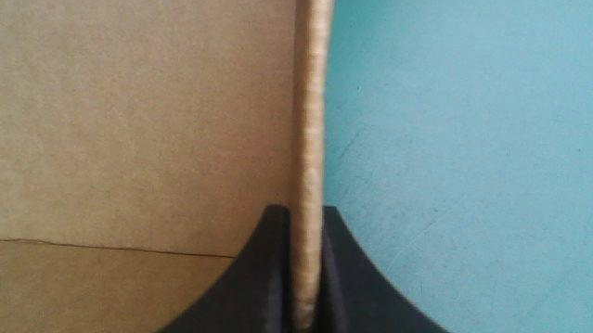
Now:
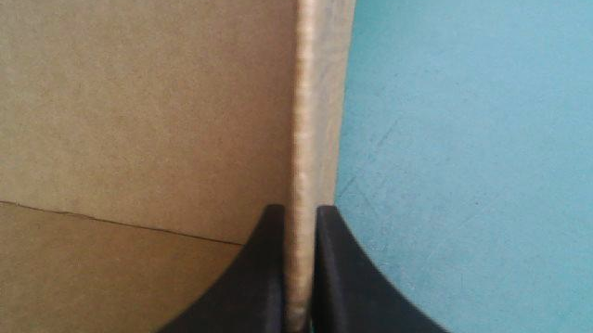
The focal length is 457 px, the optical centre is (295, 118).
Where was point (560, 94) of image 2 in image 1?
[515, 101]
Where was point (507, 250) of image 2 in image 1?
[466, 256]
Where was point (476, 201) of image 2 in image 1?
[435, 209]
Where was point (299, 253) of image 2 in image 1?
moved
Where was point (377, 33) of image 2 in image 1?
[338, 49]
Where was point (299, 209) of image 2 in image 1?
moved
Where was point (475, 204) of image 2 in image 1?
[435, 212]
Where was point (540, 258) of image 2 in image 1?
[499, 263]
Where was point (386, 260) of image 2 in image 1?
hidden
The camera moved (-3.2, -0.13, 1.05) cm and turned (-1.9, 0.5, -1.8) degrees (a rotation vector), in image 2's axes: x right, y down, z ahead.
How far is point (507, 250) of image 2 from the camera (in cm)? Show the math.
Match in image 1: (466, 256)
Lens distortion: small
With the camera's turn undone = (466, 256) rotated by (1.9, -0.5, 1.8) degrees = (456, 244)
Parallax in x = 456 - 507 = -51 px
Pixels from centre = 456 - 295 = 161 px
Depth = (focal length * move right - pixels from centre * move ahead) / parallax = (457 * (-3.2) - 161 * 1.05) / (-51) = (-1462.4 - 169.05) / (-51) = -1631.45 / (-51) = 32.0 cm
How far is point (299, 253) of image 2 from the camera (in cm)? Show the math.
Match in image 1: it moved, so can't triangulate
Depth ≈ 9.4 cm
